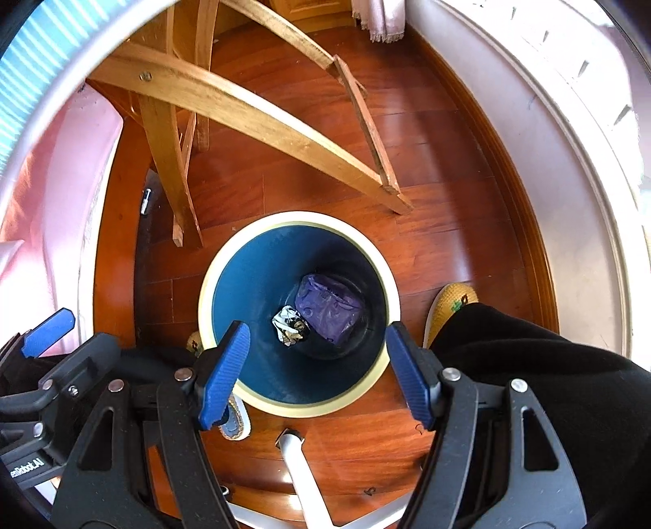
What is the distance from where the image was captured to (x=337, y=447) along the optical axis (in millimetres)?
438

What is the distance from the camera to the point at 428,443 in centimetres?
40.4

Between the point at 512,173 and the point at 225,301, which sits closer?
the point at 225,301

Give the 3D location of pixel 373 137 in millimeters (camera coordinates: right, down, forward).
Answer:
(101, -217, 418)

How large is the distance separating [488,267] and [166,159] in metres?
0.632

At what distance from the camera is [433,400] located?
64 millimetres

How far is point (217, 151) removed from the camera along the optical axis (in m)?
0.664

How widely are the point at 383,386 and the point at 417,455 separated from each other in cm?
21.2

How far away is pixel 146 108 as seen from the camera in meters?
0.170

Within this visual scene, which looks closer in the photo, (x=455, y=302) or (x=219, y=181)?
(x=455, y=302)

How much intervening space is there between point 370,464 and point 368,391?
19.9 centimetres

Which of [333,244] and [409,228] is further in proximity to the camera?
[409,228]

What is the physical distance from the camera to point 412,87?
620 mm

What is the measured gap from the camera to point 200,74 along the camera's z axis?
155 millimetres

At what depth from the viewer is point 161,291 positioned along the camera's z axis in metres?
0.592

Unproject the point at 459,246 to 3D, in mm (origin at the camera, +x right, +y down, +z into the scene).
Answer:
(315, -20, 497)

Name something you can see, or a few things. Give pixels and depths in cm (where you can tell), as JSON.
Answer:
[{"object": "pink cloth", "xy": [53, 171]}, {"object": "yellow slipper", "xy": [447, 303], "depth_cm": 43.0}, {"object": "white baseboard", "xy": [569, 171]}, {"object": "white metal tube", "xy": [297, 460], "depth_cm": 37.0}, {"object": "reddish wooden floor", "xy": [427, 244], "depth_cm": 51.2}, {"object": "black trouser leg", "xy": [549, 387]}]

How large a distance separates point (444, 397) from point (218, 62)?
129.9cm
